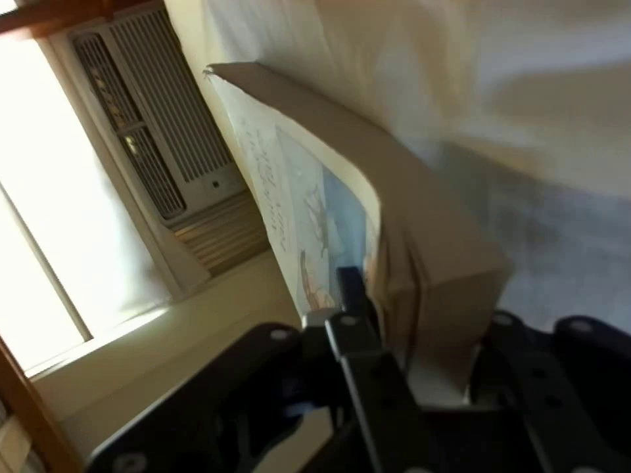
Could you estimate how far pixel [23, 310] is from the camera? [cm] A rough figure will do.
102
Length of the straight line joining pixel [156, 229] and pixel [23, 310]? [cm] A rough figure will do.
32
Report the depth value at pixel [64, 236]. [cm] A rough figure will do.
103
Camera-to-pixel [35, 376] range? [cm] A rough figure will do.
102
